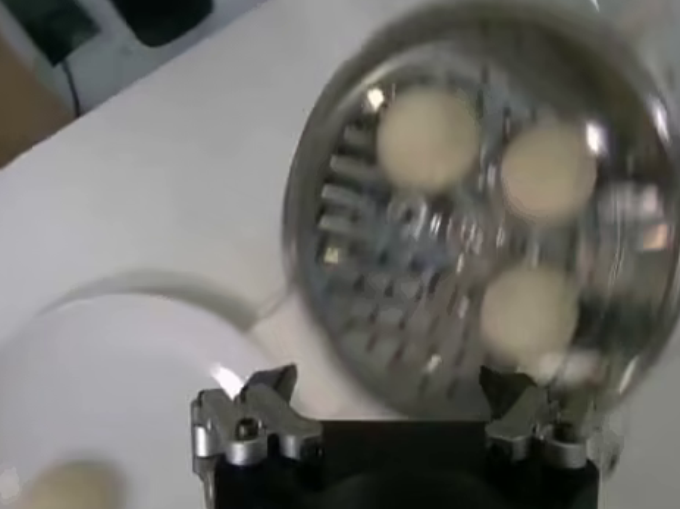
Guess how far the surface at (x=9, y=44) is from the lens. Don't use digits.
=> eighty-seven centimetres
Give me the direct distance from the surface at (x=27, y=236) to the surface at (x=5, y=452). Don't use digits.
=> twenty centimetres
how far away is the surface at (x=616, y=100) from the surface at (x=147, y=360)
Don't use digits.
=> forty-eight centimetres
Which is the closer of the two, the surface at (x=147, y=360) or the surface at (x=679, y=297)?
=> the surface at (x=679, y=297)
What is the distance between the camera and the surface at (x=27, y=236)? Don't use digits.
=> forty-seven centimetres
Can you tell me whether the surface at (x=616, y=100) or the surface at (x=5, y=452) is closer to the camera?
=> the surface at (x=616, y=100)
